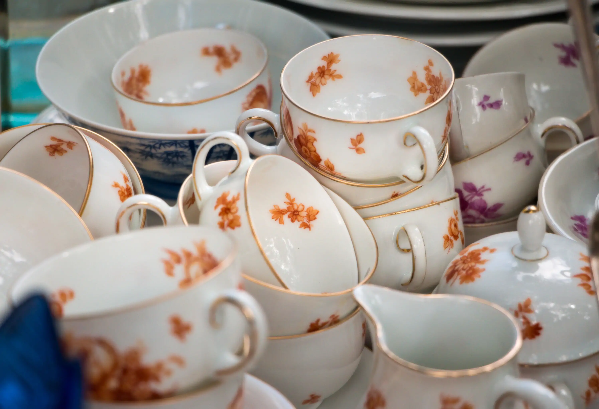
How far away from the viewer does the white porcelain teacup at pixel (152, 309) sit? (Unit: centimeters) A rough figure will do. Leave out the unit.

38

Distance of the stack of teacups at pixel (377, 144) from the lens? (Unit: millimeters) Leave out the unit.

509

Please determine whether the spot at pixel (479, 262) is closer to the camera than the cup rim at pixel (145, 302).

no

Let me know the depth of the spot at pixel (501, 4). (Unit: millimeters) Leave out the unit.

688

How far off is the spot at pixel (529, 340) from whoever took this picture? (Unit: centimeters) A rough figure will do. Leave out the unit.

46

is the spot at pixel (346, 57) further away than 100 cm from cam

no

